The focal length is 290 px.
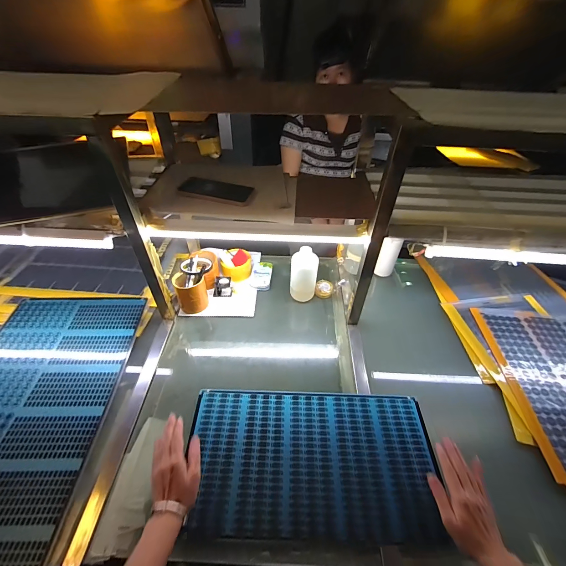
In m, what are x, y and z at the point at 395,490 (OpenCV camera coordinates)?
(0.208, 0.383, 0.538)

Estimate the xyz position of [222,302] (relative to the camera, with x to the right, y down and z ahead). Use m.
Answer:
(-0.179, 0.058, 0.859)

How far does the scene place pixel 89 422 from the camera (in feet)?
2.00

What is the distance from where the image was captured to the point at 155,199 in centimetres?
64.8

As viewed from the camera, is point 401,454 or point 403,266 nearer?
point 401,454

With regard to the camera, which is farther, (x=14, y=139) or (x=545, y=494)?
(x=14, y=139)

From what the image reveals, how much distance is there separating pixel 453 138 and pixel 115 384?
2.758ft

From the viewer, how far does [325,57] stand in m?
1.38

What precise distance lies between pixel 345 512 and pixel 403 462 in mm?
150

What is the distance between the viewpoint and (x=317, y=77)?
1.22 meters

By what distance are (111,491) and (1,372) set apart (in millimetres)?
415

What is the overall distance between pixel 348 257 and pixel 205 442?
0.65 m

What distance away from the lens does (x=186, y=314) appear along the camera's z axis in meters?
0.83

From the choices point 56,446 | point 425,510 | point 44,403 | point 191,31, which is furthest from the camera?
point 191,31

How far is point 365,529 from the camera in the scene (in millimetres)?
497

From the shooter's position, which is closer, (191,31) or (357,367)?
(357,367)

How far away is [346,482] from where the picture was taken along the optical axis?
542 mm

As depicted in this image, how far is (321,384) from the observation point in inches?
27.34

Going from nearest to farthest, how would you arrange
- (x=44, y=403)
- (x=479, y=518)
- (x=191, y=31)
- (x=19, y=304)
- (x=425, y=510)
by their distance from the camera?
(x=479, y=518), (x=425, y=510), (x=44, y=403), (x=19, y=304), (x=191, y=31)

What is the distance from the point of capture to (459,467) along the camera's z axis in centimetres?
50.7

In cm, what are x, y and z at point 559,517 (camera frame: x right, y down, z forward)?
(49.6, 41.9, 52.2)

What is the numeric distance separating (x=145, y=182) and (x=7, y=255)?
2.187 ft

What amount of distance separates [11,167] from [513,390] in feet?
7.78
